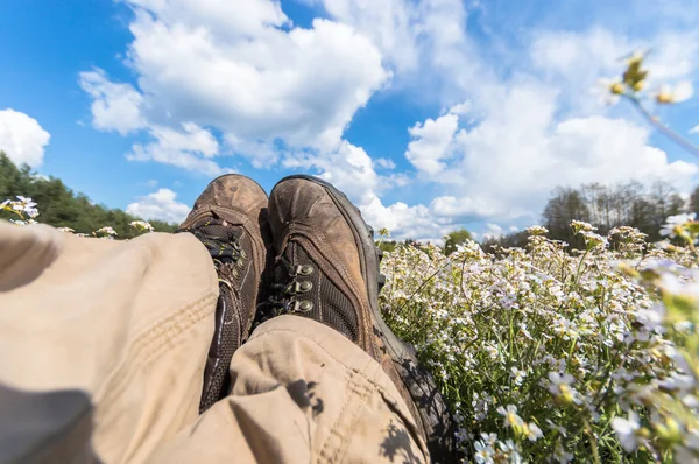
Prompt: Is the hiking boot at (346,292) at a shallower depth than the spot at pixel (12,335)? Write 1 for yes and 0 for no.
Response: 0

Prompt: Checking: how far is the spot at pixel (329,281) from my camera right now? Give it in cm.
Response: About 36.9 cm

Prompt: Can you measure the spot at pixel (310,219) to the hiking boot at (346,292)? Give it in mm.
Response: About 110 mm

